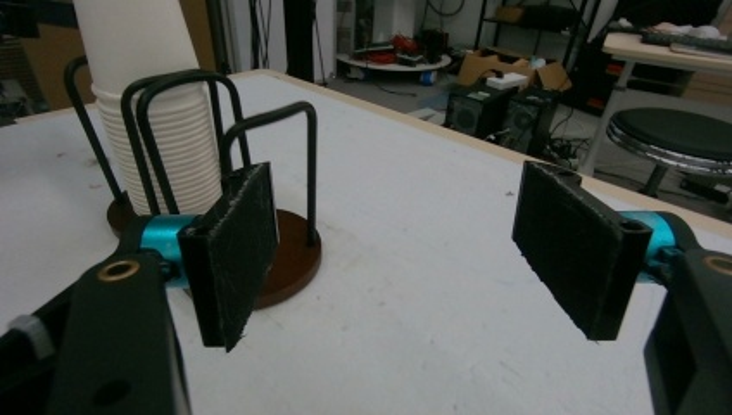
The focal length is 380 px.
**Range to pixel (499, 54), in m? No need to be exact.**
2.76

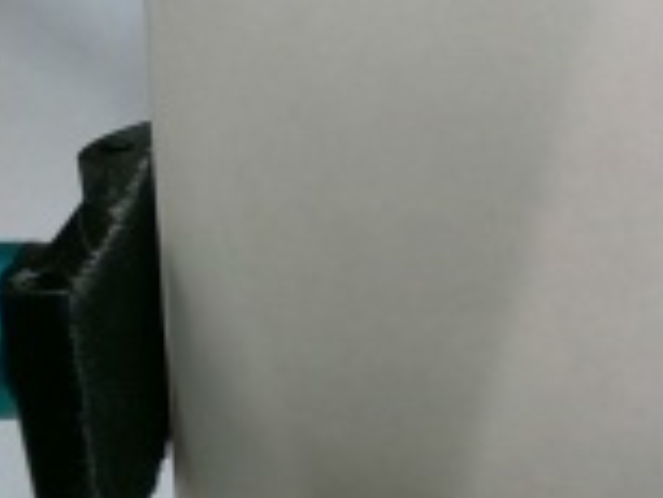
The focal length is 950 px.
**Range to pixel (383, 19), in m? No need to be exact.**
0.06

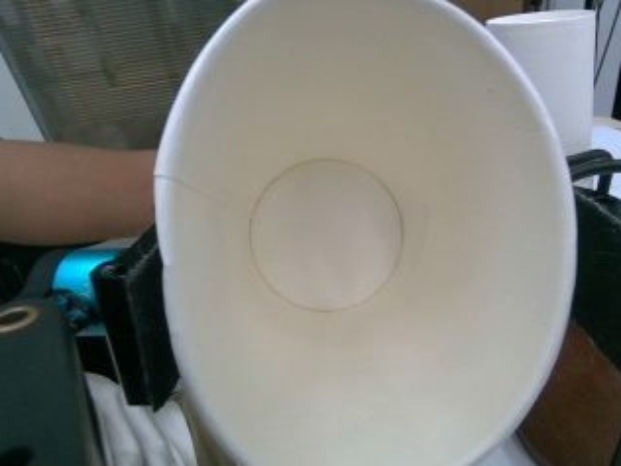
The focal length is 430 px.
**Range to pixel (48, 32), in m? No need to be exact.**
1.16

